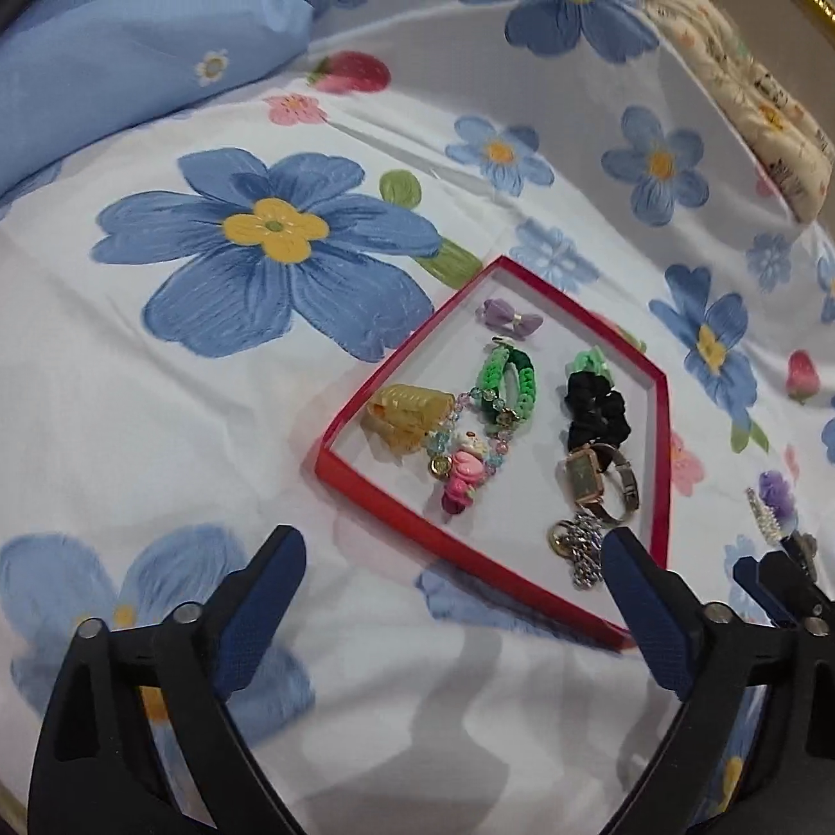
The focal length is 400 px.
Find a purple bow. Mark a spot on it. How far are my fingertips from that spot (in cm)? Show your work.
Where the fingertips would meet: at (452, 525), depth ≈ 13.1 cm
Purple bow: at (510, 317), depth ≈ 31.9 cm
Ahead = object depth − fingertip depth = 31.9 − 13.1 = 18.8 cm
Right of the fingertips ≈ 4.8 cm
Down from the fingertips ≈ -12.2 cm
Distance = √(ahead² + right² + down²) = √(18.8² + 4.8² + (-12.2)²) = 22.9 cm
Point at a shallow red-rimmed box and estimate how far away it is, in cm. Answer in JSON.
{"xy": [660, 462], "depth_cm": 29.4}
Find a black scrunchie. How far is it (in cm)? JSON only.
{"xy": [595, 404], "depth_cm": 30.7}
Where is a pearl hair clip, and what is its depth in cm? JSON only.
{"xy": [767, 514], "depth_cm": 39.1}
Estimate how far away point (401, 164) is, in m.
0.378
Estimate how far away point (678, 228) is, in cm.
46.3
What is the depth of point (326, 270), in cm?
26.0
